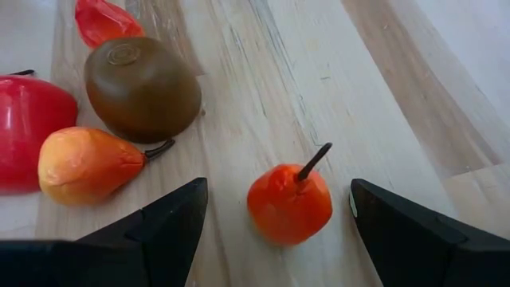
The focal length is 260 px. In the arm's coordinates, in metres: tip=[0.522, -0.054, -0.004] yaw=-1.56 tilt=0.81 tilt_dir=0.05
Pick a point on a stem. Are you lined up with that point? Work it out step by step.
Stem: pixel (153, 154)
Spot straight below the gripper: (280, 188)
Gap right in the image ≈ -0.059 m
Gap up in the image ≈ 0.017 m
Image right, in the arm's axes = (cos(yaw), sin(yaw)) = (cos(-1.56), sin(-1.56)) = (0.011, -1.000)
Image up, in the arm's axes = (-sin(yaw), cos(yaw)) = (1.000, 0.011)
Move = gap right × image right + gap up × image up = -0.059 × (0.011, -1.000) + 0.017 × (1.000, 0.011) = (0.016, 0.059) m
New position = tip + move = (0.522, -0.054) + (0.016, 0.059) = (0.538, 0.005) m
Length of the move = √(0.016² + 0.059²) = 0.061 m
Lined up (within 0.02 m)? 0.061 ≥ 0.02, so no
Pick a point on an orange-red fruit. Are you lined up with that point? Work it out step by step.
Orange-red fruit: pixel (289, 202)
Spot straight below the gripper: (280, 188)
Gap right in the image ≈ 0.002 m
Gap up in the image ≈ -0.012 m
Image right, in the arm's axes = (cos(yaw), sin(yaw)) = (cos(-1.56), sin(-1.56)) = (0.011, -1.000)
Image up, in the arm's axes = (-sin(yaw), cos(yaw)) = (1.000, 0.011)
Move = gap right × image right + gap up × image up = 0.002 × (0.011, -1.000) + (-0.012) × (1.000, 0.011) = (-0.012, -0.002) m
New position = tip + move = (0.522, -0.054) + (-0.012, -0.002) = (0.510, -0.056) m
Length of the move = √((-0.012)² + (-0.002)²) = 0.012 m
Lined up (within 0.02 m)? 0.012 < 0.02, so yes
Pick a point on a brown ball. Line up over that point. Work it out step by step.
Brown ball: pixel (144, 92)
Spot straight below the gripper: (280, 188)
Gap right in the image ≈ -0.056 m
Gap up in the image ≈ 0.035 m
Image right, in the arm's axes = (cos(yaw), sin(yaw)) = (cos(-1.56), sin(-1.56)) = (0.011, -1.000)
Image up, in the arm's axes = (-sin(yaw), cos(yaw)) = (1.000, 0.011)
Move = gap right × image right + gap up × image up = -0.056 × (0.011, -1.000) + 0.035 × (1.000, 0.011) = (0.034, 0.056) m
New position = tip + move = (0.522, -0.054) + (0.034, 0.056) = (0.556, 0.002) m
Length of the move = √(0.034² + 0.056²) = 0.066 m
Lined up to begin with (within 0.02 m)? 0.066 ≥ 0.02, so no
